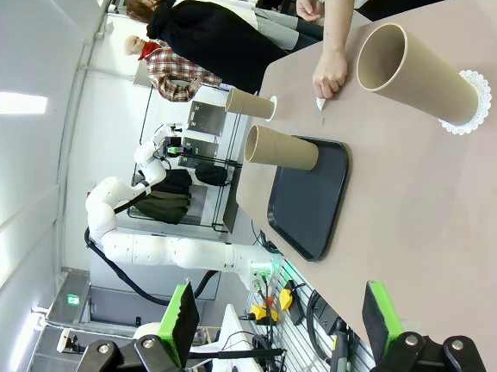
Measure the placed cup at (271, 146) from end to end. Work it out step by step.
Actual size ≈ 17.2 cm
Edge pixels: (245, 142), (317, 154)
Size in the image = √((317 − 245)² + (154 − 142)²) = 73 px
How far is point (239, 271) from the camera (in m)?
1.154
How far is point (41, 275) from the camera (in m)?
3.235
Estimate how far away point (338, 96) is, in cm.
67.3
